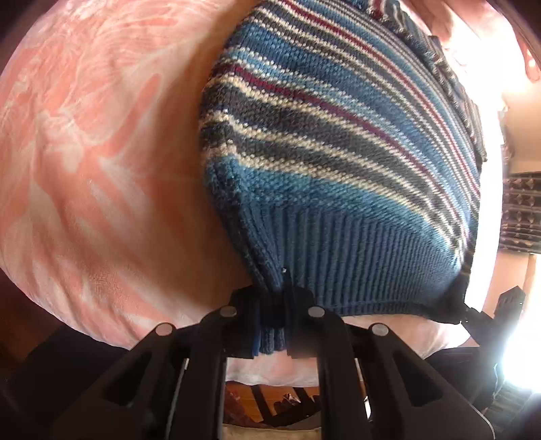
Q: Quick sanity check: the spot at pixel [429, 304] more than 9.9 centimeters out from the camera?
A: yep
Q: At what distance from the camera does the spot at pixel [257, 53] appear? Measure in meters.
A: 0.107 meters
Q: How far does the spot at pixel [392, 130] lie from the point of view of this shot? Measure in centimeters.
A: 15.5 centimeters
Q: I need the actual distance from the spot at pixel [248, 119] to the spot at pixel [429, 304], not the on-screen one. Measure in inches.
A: 12.1 inches
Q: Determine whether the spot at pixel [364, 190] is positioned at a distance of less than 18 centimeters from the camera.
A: yep
